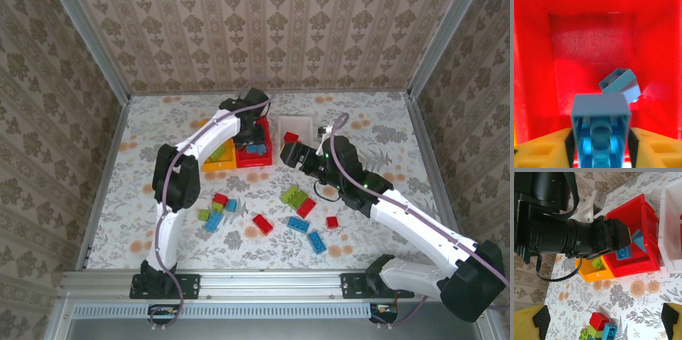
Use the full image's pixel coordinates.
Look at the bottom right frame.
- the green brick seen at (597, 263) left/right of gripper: left
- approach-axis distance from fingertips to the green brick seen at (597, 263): 0.318 m
